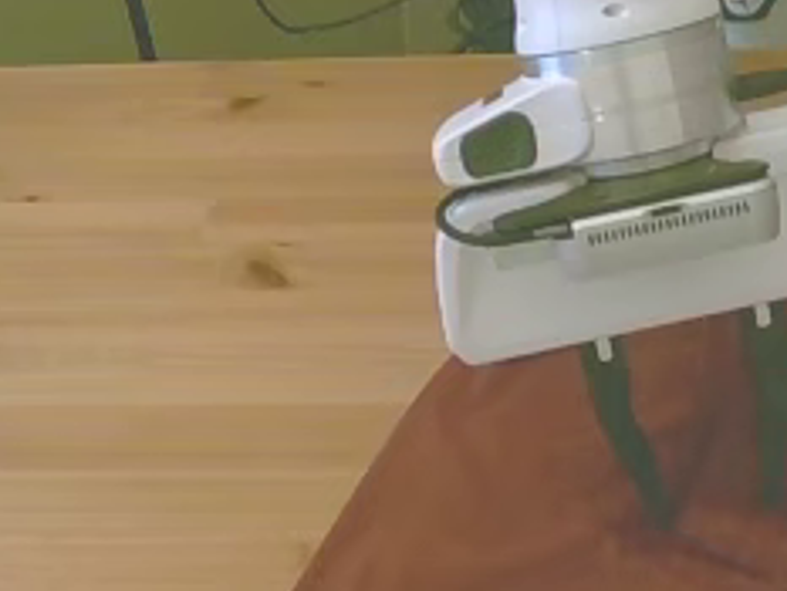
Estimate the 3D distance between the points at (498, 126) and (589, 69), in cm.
4.5
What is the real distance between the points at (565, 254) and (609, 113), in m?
0.07
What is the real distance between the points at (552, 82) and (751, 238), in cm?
11.0
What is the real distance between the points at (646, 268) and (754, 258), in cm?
4.6
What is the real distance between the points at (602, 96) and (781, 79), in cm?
8.7
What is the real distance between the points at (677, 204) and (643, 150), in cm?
4.4
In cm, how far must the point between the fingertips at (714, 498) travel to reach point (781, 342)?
8.3
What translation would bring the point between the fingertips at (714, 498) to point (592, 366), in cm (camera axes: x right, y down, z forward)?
-5.6, -6.4, -2.4
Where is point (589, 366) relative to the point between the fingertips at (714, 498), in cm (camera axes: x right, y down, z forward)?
-5.8, -6.4, -2.4
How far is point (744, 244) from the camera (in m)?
0.56
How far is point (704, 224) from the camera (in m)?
0.56
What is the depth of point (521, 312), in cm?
56.2
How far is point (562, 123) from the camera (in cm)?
52.6
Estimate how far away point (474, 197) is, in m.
0.54
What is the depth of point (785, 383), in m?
0.58
